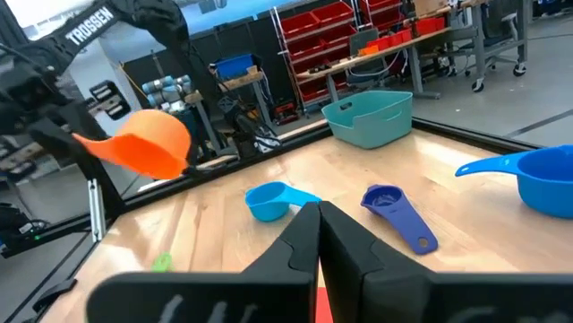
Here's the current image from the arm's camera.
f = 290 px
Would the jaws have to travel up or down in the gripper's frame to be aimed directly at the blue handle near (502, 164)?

Move the gripper down.

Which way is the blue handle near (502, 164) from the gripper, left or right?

For the blue handle near (502, 164), it's right.

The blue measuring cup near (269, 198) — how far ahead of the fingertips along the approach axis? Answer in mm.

328 mm ahead.

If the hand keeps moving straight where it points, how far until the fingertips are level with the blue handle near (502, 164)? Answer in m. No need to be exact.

0.21 m in the pointing direction.

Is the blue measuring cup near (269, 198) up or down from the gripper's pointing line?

You'd move down.

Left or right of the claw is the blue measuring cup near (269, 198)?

Left for the blue measuring cup near (269, 198).

